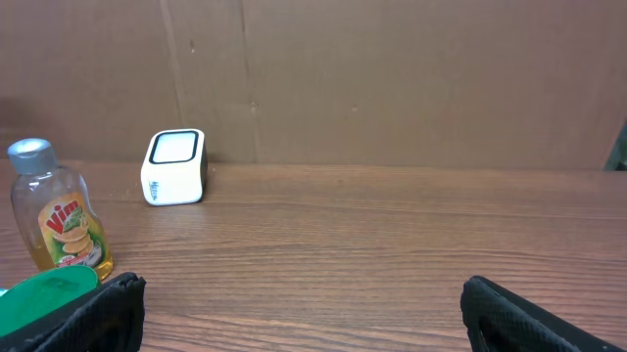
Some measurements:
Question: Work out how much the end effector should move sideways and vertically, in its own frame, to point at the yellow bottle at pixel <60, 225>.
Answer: left by 245 mm, down by 101 mm

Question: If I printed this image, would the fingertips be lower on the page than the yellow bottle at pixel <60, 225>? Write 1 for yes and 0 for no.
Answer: 1

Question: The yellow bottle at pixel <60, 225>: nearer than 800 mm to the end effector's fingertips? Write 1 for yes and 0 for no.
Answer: 1

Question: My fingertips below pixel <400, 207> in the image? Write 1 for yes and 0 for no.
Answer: 1

